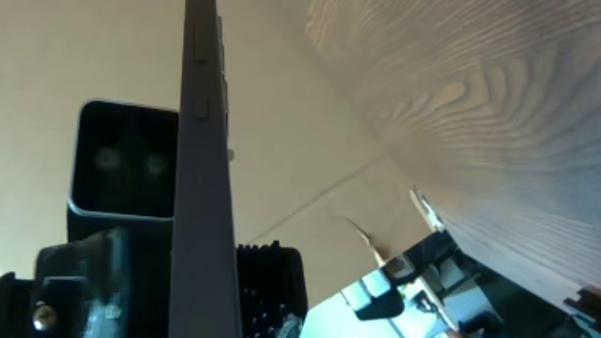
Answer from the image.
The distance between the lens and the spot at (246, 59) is 0.859 meters.
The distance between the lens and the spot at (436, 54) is 0.414 meters.
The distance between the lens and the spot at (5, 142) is 0.822 meters.
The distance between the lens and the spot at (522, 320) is 3.097 meters.
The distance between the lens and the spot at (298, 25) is 0.826 meters.
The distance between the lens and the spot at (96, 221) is 0.178 meters.
